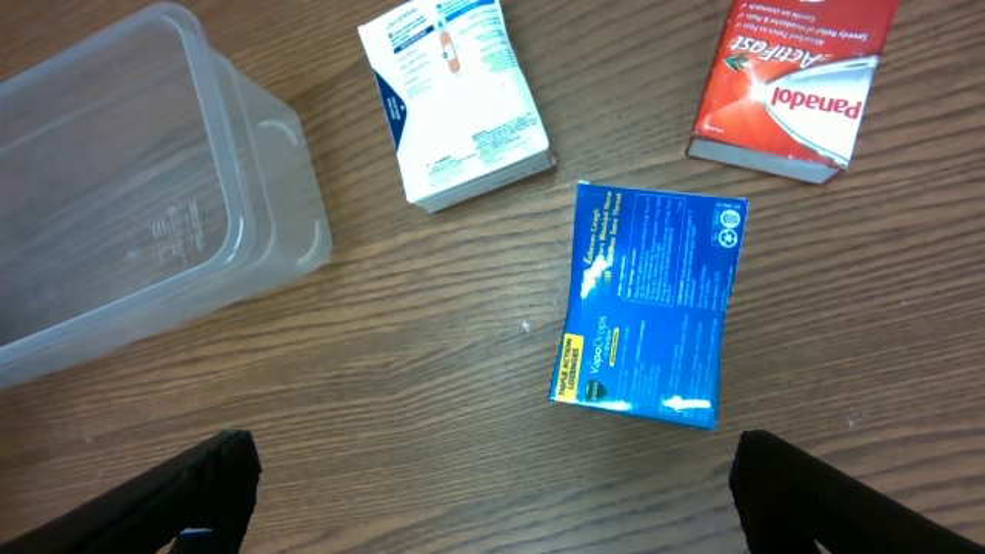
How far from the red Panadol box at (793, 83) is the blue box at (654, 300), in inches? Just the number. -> 4.8
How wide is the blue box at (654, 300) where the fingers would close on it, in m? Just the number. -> 0.072
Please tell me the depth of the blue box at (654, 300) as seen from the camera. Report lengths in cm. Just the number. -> 23.8
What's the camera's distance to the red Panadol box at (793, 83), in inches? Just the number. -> 9.2
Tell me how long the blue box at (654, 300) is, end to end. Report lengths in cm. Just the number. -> 11.0
